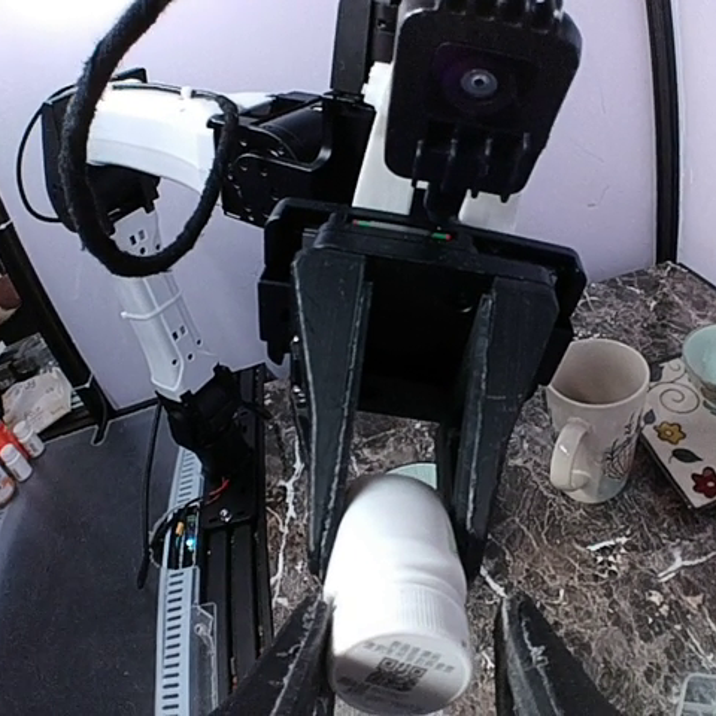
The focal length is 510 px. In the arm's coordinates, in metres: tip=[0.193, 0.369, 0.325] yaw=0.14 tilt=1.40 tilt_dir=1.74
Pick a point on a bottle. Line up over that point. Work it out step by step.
Bottle: at (396, 585)
Going straight down, the gripper lands at: (416, 618)
Offset right in the image ≈ 0.000 m
Offset up in the image ≈ -0.002 m
Image right, in the arm's axes = (cos(yaw), sin(yaw)) = (cos(0.14), sin(0.14)) = (0.990, 0.140)
Image up, in the arm's axes = (-sin(yaw), cos(yaw)) = (-0.140, 0.990)
Move = offset right × image right + offset up × image up = 0.000 × (0.990, 0.140) + (-0.002) × (-0.140, 0.990) = (0.000, -0.002) m
Goal = tip + move = (0.193, 0.369) + (0.000, -0.002) = (0.193, 0.367) m
Distance to move = √(0.000² + (-0.002)²) = 0.002 m
Already lined up (within 0.02 m)? 0.002 < 0.02, so yes
